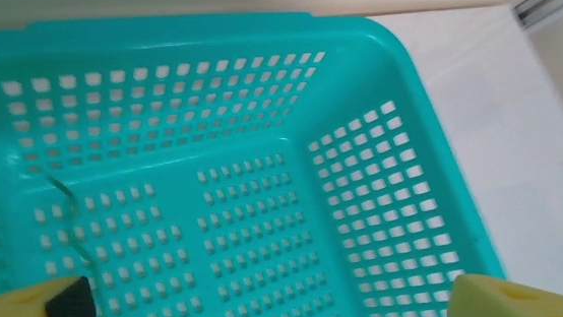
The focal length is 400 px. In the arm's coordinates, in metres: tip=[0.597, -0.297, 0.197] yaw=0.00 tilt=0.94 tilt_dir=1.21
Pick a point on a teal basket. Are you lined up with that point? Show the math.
Teal basket: at (275, 218)
Where the gripper would land, going straight down: (146, 310)
Gap right in the picture: about 0.083 m
Gap up in the picture: about 0.060 m
Picture right, in the arm's axes = (cos(yaw), sin(yaw)) = (cos(0.00), sin(0.00)) = (1.000, 0.000)
Picture up, in the arm's axes = (-sin(yaw), cos(yaw)) = (0.000, 1.000)
Move = gap right * picture right + gap up * picture up = 0.083 * (1.000, 0.000) + 0.060 * (0.000, 1.000) = (0.083, 0.060) m
New position = tip + move = (0.597, -0.297) + (0.083, 0.060) = (0.680, -0.237) m
Length of the move = sqrt(0.083^2 + 0.060^2) = 0.102 m
Lined up (within 0.02 m)? 0.102 >= 0.02, so no
